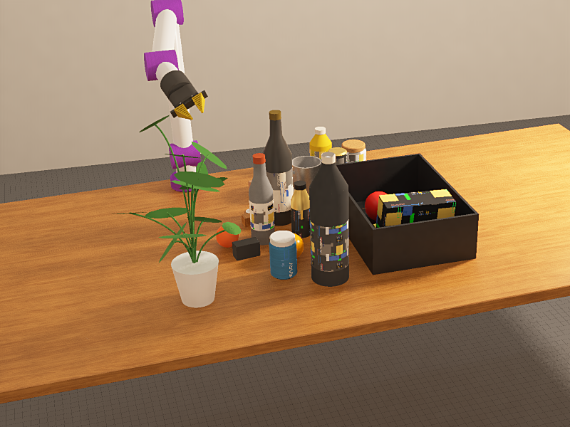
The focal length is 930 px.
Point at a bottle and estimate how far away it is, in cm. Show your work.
Pixel: (261, 202)
Edge pixels: (258, 153), (263, 244)
Span in the image = √((263 − 258)² + (244 − 153)²) = 91 px
Physical span ≈ 23.6 cm
Depth = focal length × physical span / span in the image = 930 × 23.6 / 91 = 241.2 cm
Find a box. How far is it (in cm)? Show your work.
Pixel: (246, 248)
Edge pixels: (233, 251), (259, 245)
Span in the image = √((259 − 233)² + (251 − 245)²) = 27 px
Physical span ≈ 6.7 cm
Depth = focal length × physical span / span in the image = 930 × 6.7 / 27 = 230.8 cm
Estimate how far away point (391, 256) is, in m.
2.157
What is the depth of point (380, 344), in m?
3.226
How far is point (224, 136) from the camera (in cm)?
478.4
